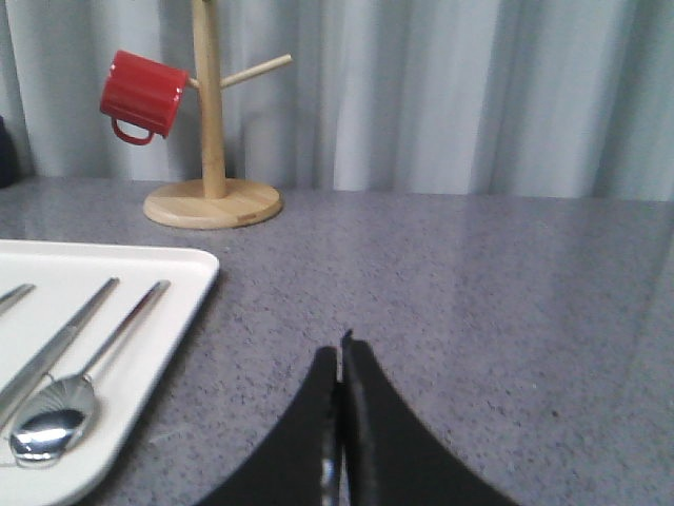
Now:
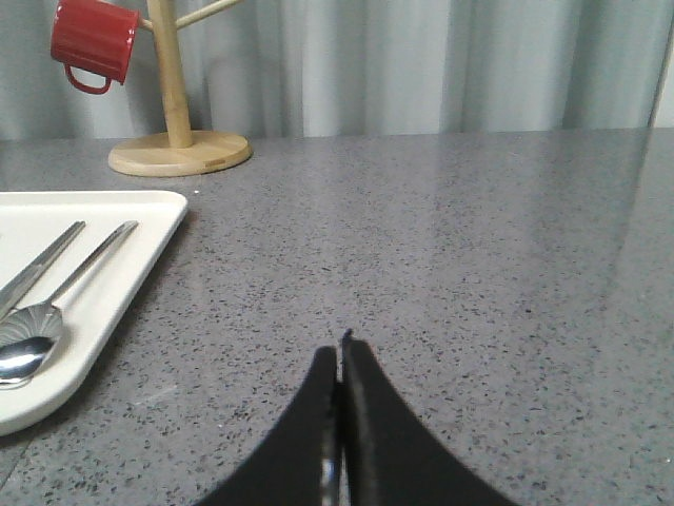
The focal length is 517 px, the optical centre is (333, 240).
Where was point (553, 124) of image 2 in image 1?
[583, 192]
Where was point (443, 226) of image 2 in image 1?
[470, 305]
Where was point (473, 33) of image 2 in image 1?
[507, 100]
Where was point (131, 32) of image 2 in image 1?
[178, 90]
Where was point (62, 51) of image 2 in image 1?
[111, 106]
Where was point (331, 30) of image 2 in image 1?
[367, 91]
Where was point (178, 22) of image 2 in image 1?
[223, 82]
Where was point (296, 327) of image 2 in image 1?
hidden
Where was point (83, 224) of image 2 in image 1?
[117, 280]
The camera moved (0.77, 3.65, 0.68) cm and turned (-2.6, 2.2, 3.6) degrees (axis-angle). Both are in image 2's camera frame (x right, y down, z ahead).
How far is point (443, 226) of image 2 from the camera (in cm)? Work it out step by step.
In image 1: (470, 305)
Lens distortion: small
Without the rotation = (470, 305) rotated by (2.6, -2.2, -3.6) degrees = (451, 273)
Parallax in y = 273 − 226 = 47 px
Pixels from centre = 273 − 240 = 33 px
Depth = (focal length × move down − pixels from centre × move ahead) / parallax = (517 × 3.65 − 33 × 0.68) / 47 = (1887.05 − 22.44) / 47 = 1864.61 / 47 = 39.7 cm
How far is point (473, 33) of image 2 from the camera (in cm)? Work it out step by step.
In image 1: (507, 100)
Lens distortion: small
Without the rotation = (507, 100) rotated by (2.6, -2.2, -3.6) degrees = (478, 66)
Parallax in y = 66 − 33 = 33 px
Pixels from centre = 66 − 240 = -174 px
Depth = (focal length × move down − pixels from centre × move ahead) / parallax = (517 × 3.65 − (-174) × 0.68) / 33 = (1887.05 − (-118.32)) / 33 = 2005.37 / 33 = 60.8 cm
